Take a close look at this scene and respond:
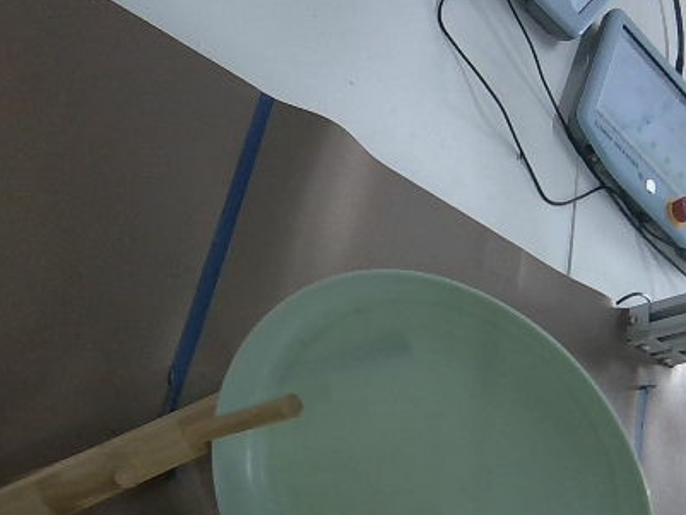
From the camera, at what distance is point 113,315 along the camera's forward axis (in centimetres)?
42.2

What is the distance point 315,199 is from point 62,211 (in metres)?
0.161

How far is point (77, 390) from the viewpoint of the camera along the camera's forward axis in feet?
1.313

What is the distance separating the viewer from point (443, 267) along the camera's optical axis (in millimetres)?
570

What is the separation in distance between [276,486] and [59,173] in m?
0.201

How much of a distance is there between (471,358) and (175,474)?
0.565ft

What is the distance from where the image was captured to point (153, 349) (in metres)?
0.428

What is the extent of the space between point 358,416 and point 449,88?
1.678 ft

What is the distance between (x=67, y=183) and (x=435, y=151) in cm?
40.6

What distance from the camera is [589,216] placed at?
2.850ft

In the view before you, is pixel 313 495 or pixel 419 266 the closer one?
pixel 313 495

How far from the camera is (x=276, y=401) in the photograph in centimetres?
31.8

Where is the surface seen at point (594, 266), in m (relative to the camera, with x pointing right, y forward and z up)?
(0.273, 0.851, -0.009)

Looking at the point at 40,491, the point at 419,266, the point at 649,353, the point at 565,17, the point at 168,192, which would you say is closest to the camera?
the point at 40,491

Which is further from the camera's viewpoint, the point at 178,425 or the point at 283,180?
the point at 283,180

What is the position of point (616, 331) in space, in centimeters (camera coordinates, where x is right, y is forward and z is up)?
(23.3, 66.3, -6.2)

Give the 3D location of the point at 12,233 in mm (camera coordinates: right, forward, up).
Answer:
(-163, 405, 12)

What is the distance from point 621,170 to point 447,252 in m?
0.398

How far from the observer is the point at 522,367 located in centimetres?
34.2

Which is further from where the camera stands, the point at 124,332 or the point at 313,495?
the point at 124,332

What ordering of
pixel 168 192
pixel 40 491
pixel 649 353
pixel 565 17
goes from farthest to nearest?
pixel 565 17 → pixel 649 353 → pixel 168 192 → pixel 40 491

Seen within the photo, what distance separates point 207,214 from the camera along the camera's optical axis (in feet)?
1.548

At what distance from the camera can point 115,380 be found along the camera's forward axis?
1.352ft
